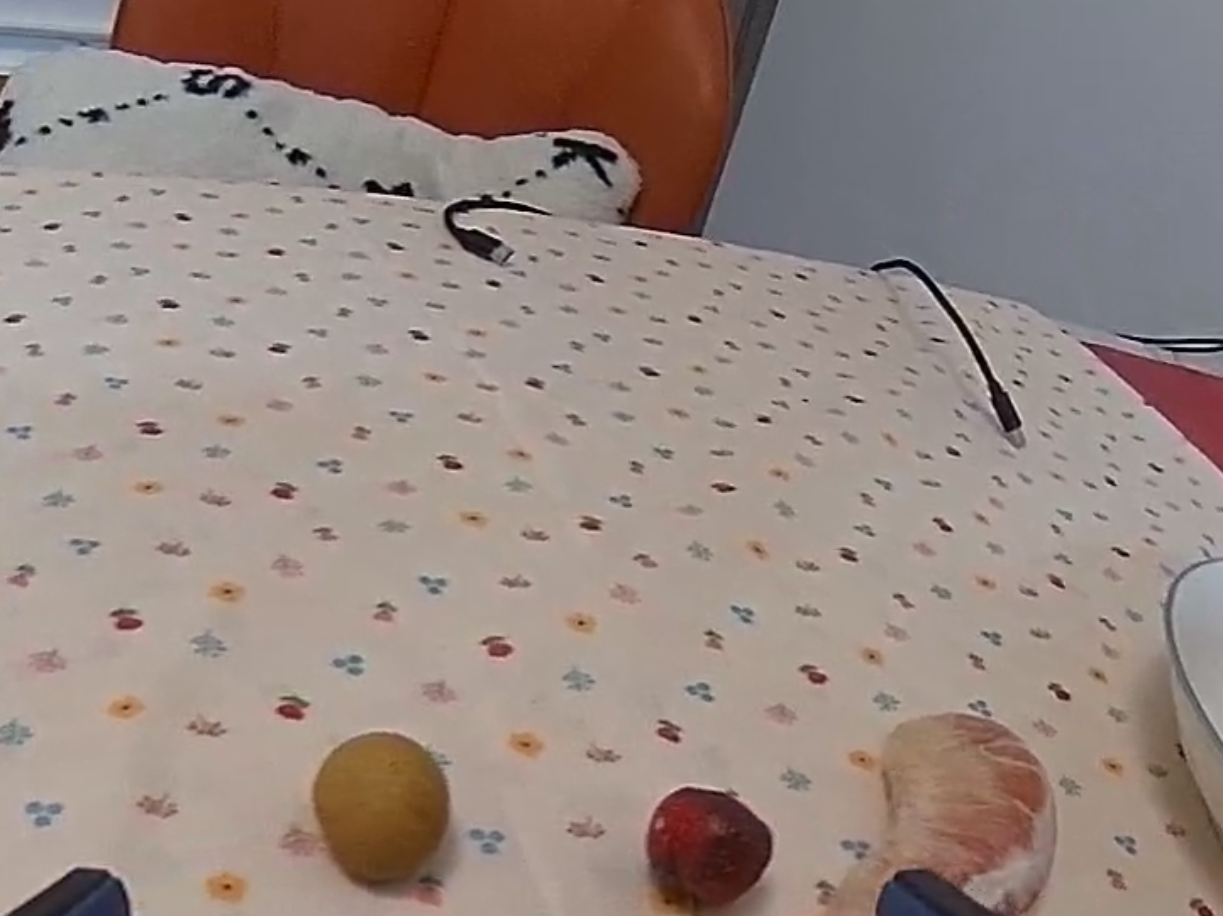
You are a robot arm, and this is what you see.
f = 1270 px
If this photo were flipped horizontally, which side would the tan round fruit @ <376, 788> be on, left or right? right
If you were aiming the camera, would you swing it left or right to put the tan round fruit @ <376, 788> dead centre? left
